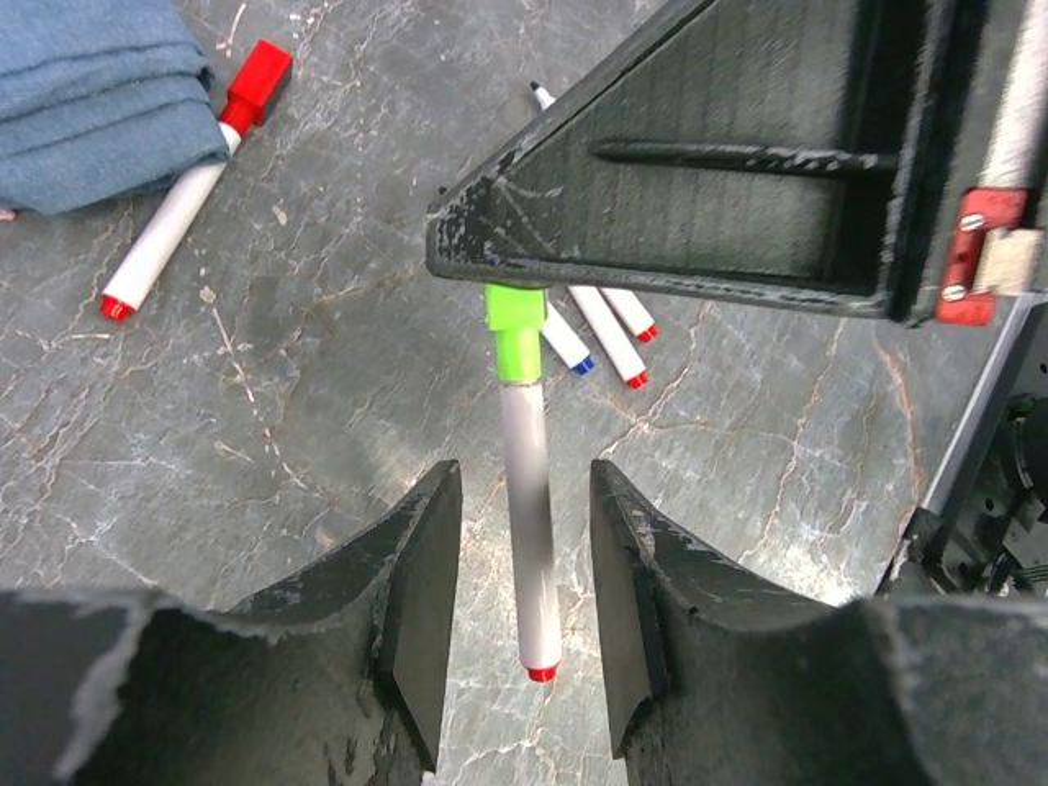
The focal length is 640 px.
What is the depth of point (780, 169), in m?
0.11
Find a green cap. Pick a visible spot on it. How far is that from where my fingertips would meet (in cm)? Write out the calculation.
Where the fingertips would meet: pixel (523, 474), depth ≈ 14.9 cm
Green cap: pixel (514, 311), depth ≈ 12.6 cm
Ahead = object depth − fingertip depth = 12.6 − 14.9 = -2.3 cm
Right of the fingertips ≈ -0.1 cm
Down from the fingertips ≈ -3.5 cm
Straight-line distance = √(ahead² + right² + down²) = √((-2.3)² + (-0.1)² + (-3.5)²) = 4.2 cm
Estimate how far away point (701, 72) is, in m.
0.11
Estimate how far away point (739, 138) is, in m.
0.11
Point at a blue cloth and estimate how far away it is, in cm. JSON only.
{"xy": [107, 115], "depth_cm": 17.3}
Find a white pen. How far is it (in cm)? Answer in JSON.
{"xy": [559, 334], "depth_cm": 24.0}
